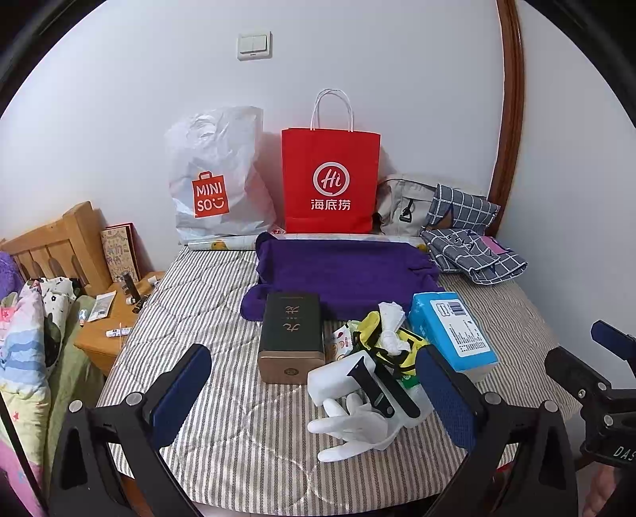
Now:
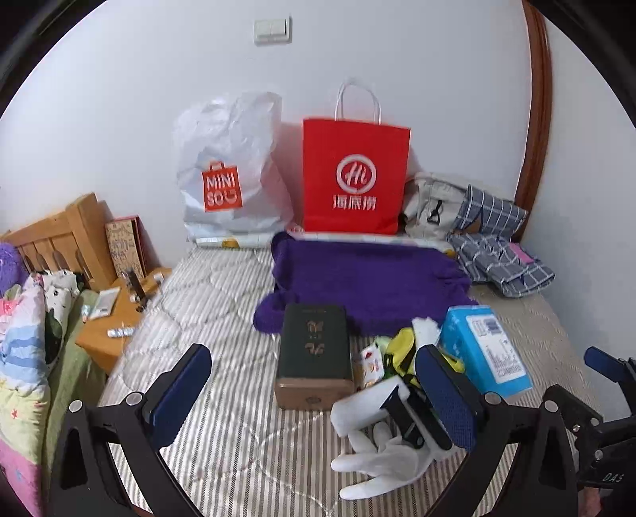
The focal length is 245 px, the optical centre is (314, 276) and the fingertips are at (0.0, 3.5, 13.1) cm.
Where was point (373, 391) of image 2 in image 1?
[342, 362]
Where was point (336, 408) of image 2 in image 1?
[311, 378]
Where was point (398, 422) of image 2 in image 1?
[367, 391]
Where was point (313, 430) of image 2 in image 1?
[293, 400]
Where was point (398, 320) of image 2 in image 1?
[369, 305]
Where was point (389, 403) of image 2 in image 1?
[355, 371]
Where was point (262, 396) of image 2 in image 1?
[248, 373]
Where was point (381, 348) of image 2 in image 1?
[350, 329]
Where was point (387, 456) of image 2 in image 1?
[357, 419]
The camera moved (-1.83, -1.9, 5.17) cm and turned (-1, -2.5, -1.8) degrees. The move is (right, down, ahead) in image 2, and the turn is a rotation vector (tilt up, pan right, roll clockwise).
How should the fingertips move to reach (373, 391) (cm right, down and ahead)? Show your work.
Same point in image 1: (342, 362)
Lens distortion: too large to triangulate
Depth ≈ 22.6 cm
Right of the camera ≈ 6.0 cm
Down from the camera ≈ 11.8 cm
From the fingertips = (right, down, depth) − fingertips = (6.0, 11.8, 22.6) − (0.0, 3.5, 13.1) = (6.0, 8.3, 9.5) cm
Would closing now pinch that exact spot? no
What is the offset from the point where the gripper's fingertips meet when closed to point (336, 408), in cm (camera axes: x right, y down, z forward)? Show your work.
Same point in image 1: (311, 378)
Lens distortion: too large to triangulate
Depth ≈ 21.6 cm
Right of the camera ≈ 2.2 cm
Down from the camera ≈ 13.1 cm
From the fingertips = (right, down, depth) − fingertips = (2.2, 13.1, 21.6) − (0.0, 3.5, 13.1) = (2.2, 9.6, 8.5) cm
Would closing now pinch that exact spot? no
